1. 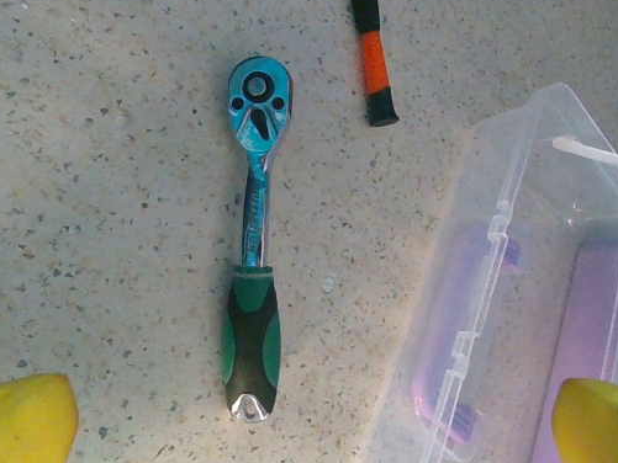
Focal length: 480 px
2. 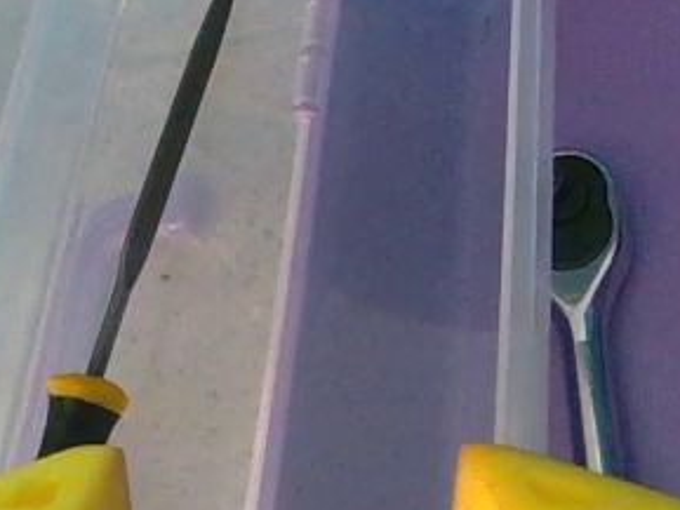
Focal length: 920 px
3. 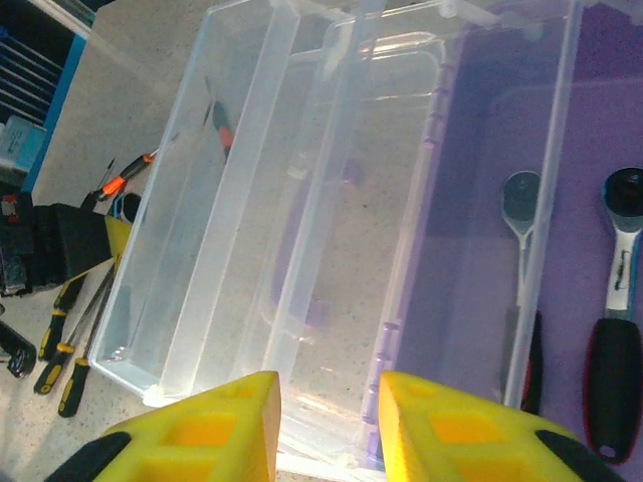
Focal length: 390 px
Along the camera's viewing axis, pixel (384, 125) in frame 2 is 24 cm out.
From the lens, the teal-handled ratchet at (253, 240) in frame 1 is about 20 cm away.
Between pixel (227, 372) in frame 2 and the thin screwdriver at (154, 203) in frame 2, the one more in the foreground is the thin screwdriver at (154, 203) in frame 2.
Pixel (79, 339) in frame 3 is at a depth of 45 cm.
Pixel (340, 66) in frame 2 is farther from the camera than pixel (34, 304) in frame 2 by 5 cm.
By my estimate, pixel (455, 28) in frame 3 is 21 cm from the camera.
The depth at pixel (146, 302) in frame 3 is 23 cm.
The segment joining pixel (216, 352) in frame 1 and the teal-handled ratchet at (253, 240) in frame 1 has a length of 5 cm.
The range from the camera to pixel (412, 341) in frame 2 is 25 cm.
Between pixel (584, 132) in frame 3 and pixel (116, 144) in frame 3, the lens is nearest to pixel (584, 132) in frame 3.
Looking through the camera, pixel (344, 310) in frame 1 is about 24 cm away.
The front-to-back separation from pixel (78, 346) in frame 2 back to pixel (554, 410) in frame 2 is 3 cm.
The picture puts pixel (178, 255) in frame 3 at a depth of 24 cm.
